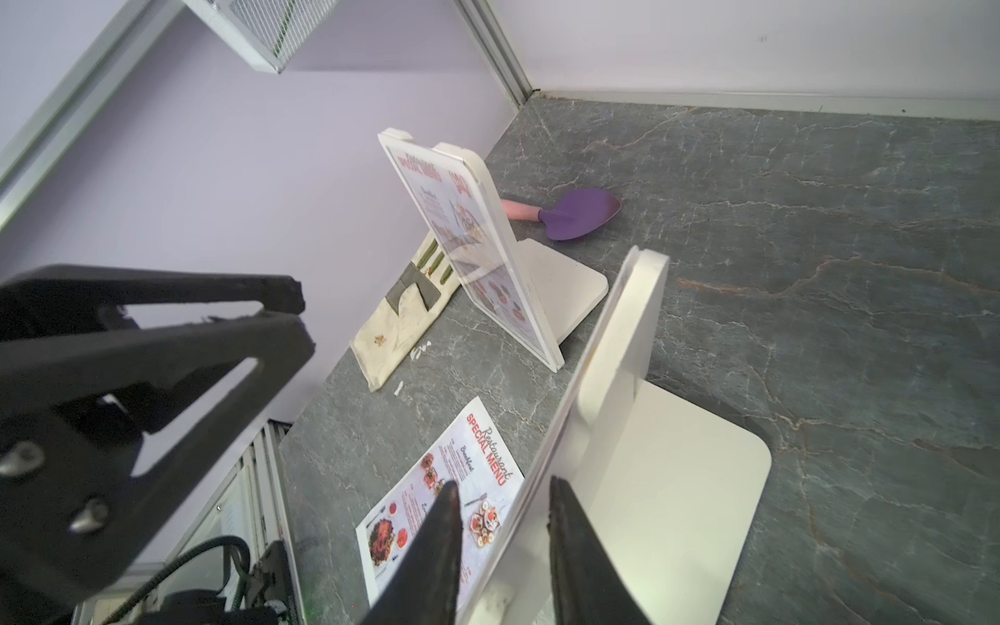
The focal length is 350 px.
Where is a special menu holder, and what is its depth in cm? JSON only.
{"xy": [533, 289], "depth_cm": 27.7}
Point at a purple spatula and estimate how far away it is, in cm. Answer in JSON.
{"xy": [585, 209], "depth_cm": 41.5}
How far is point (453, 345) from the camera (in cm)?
45.1
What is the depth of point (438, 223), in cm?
34.0
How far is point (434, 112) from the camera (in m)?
0.578
